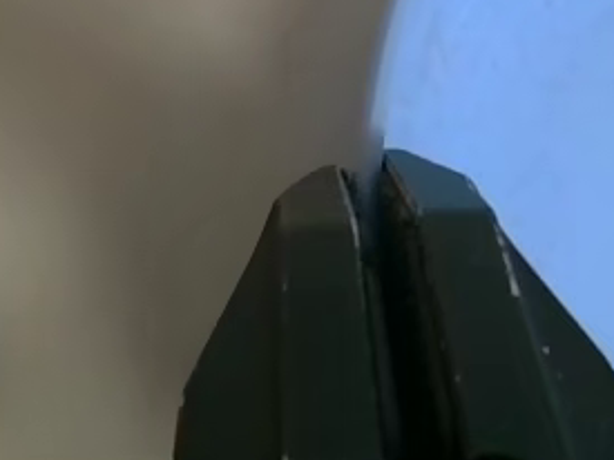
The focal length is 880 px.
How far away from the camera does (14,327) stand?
11.8 centimetres

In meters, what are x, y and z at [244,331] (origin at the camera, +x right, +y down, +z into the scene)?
(-0.005, 0.008, 0.071)

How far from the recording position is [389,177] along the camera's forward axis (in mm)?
90

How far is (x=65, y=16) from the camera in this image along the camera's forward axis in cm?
12.5

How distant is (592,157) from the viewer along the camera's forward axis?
13.8cm

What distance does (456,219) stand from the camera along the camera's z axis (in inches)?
3.08

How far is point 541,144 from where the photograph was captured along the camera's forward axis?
0.440 feet

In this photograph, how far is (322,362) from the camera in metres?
0.07

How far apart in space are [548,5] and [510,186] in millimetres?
31

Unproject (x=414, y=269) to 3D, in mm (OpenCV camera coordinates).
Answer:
(9, 3, 75)

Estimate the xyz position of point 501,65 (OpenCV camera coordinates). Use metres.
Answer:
(0.029, -0.025, 0.132)

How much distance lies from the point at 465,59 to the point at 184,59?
43mm

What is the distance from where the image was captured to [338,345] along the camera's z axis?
68 millimetres

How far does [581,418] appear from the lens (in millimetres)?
66
